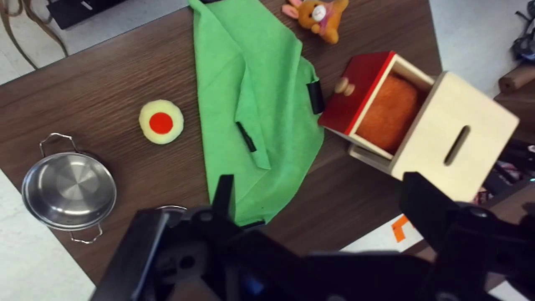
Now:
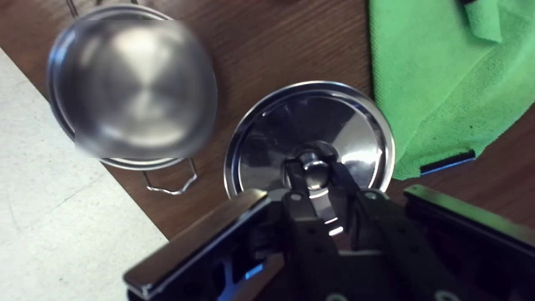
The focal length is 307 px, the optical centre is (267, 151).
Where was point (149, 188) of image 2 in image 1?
[72, 239]
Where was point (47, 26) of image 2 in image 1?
[22, 153]
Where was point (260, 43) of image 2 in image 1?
[145, 163]
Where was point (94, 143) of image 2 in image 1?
[45, 216]
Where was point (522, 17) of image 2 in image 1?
[279, 158]
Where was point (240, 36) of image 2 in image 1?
[134, 160]
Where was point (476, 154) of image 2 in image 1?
[266, 222]
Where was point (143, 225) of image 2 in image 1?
[63, 257]
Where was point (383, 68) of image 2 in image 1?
[211, 178]
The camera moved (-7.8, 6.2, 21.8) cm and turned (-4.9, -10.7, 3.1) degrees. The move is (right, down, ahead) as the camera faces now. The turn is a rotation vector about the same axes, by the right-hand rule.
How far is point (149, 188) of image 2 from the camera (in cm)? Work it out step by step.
In image 1: (72, 239)
Lens distortion: small
With the camera's turn undone = (72, 239) rotated by (4.9, 10.7, -3.1) degrees = (151, 212)
Disparity in y = 212 - 188 = 24 px
Pixels from centre = 212 - 151 = 61 px
Depth = (focal length * move down - pixels from centre * move ahead) / disparity = (307 * 6.2 - 61 * 21.8) / 24 = (1903.4 - 1329.8) / 24 = 573.6 / 24 = 23.9 cm
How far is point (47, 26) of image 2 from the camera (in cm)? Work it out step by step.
In image 1: (22, 153)
Lens distortion: small
With the camera's turn undone = (22, 153) rotated by (4.9, 10.7, -3.1) degrees = (104, 138)
Disparity in y = 138 - 26 = 112 px
Pixels from centre = 138 - 151 = -13 px
Depth = (focal length * move down - pixels from centre * move ahead) / disparity = (307 * 6.2 - (-13) * 21.8) / 112 = (1903.4 - (-283.4)) / 112 = 2186.8 / 112 = 19.5 cm
